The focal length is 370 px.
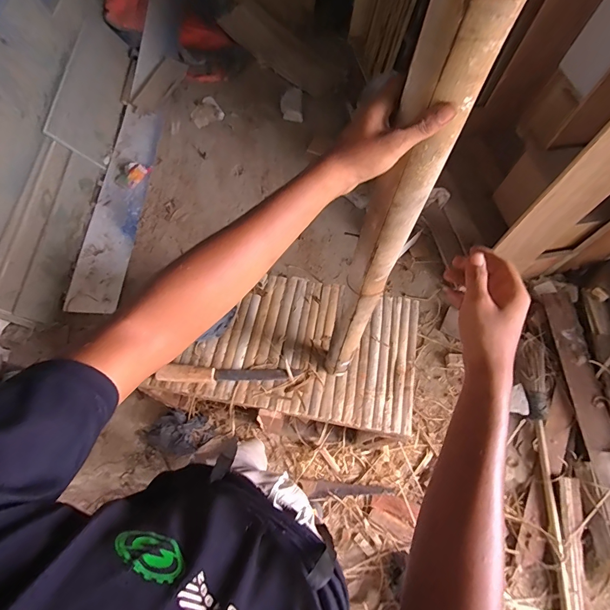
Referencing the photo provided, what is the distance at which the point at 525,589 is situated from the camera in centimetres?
123.9

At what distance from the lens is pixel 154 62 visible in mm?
2150

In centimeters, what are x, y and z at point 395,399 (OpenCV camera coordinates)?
(24.9, 25.9, 101.3)

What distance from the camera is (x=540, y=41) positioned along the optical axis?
157.7cm

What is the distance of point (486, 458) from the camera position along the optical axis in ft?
1.110

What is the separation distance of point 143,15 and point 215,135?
3.056ft

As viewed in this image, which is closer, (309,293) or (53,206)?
(309,293)

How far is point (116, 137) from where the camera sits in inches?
75.24

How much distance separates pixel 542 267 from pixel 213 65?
208.3 centimetres

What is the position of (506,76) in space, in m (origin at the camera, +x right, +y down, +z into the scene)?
(0.939, -1.062, 1.714)

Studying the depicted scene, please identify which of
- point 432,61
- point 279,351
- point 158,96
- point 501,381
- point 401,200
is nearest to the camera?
point 432,61

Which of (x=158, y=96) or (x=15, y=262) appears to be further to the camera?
(x=158, y=96)

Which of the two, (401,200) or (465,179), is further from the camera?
(465,179)

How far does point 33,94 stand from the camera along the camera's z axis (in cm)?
161.4

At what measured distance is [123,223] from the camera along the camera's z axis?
5.727ft

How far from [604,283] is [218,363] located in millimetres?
1707

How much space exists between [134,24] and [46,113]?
946mm

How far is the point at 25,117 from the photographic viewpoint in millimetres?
1561

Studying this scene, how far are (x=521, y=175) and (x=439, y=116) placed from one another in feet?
5.233

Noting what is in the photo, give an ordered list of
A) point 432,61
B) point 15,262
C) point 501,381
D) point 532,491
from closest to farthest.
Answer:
point 432,61
point 501,381
point 532,491
point 15,262

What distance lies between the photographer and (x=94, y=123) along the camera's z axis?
186.9 cm

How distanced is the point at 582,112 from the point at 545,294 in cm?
69.7

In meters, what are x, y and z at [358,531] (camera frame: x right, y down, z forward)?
(0.188, 0.792, 1.287)
